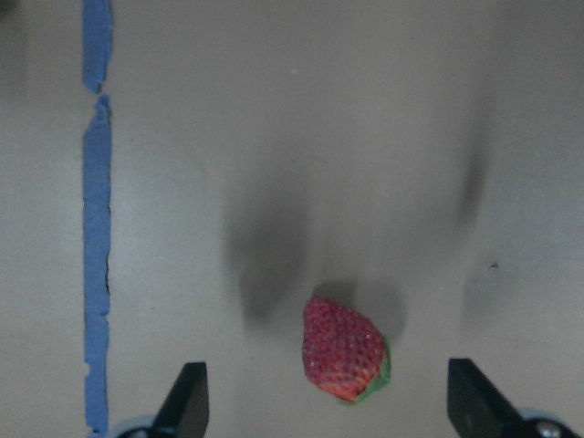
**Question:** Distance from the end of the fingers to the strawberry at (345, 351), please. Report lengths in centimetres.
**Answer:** 2.0 cm.

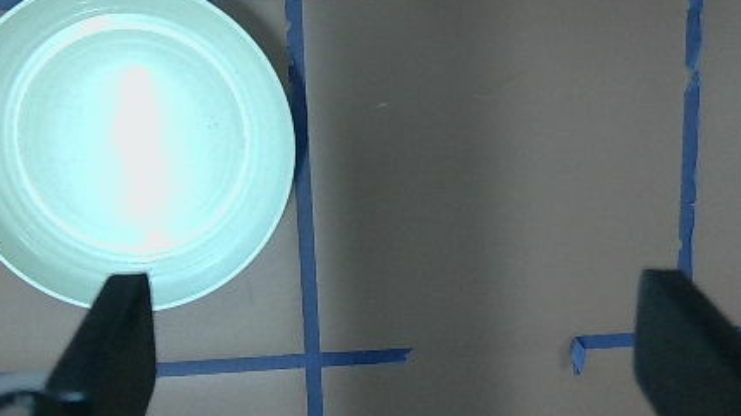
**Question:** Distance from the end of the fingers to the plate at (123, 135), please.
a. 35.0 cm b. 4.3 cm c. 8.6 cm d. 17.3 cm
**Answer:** a.

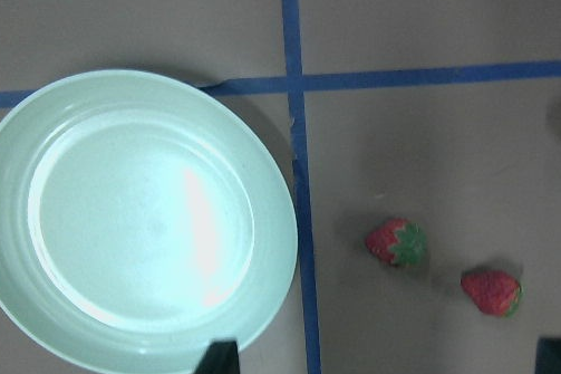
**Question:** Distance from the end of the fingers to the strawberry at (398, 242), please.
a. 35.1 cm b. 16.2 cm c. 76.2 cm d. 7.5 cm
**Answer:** b.

